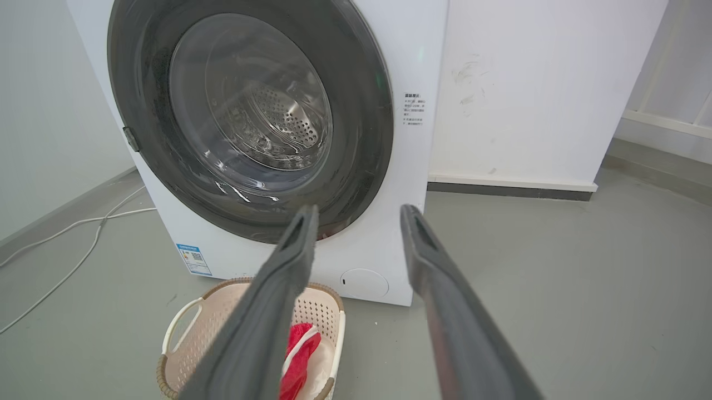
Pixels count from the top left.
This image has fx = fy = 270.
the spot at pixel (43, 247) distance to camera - 95 cm
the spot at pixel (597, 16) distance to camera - 75 cm
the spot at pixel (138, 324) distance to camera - 69 cm
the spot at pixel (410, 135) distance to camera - 43 cm
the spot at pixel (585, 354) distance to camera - 58 cm
